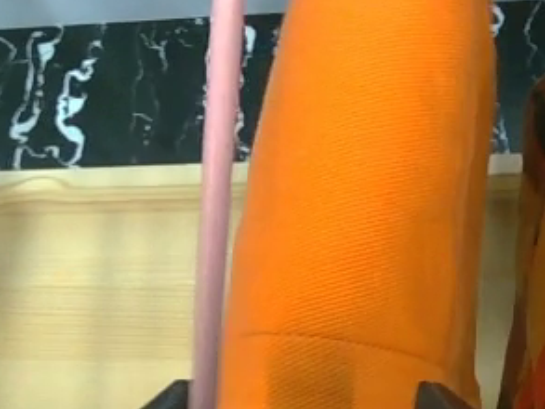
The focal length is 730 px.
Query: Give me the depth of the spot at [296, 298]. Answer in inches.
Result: I'd say 6.7 in.
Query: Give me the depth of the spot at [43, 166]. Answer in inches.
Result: I'd say 24.4 in.
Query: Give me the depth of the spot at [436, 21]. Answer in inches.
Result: I'd say 8.0 in.
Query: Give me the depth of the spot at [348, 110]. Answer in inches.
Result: I'd say 7.5 in.
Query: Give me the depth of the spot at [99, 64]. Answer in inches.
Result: I'd say 25.6 in.
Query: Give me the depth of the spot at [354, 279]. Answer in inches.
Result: I'd say 6.8 in.
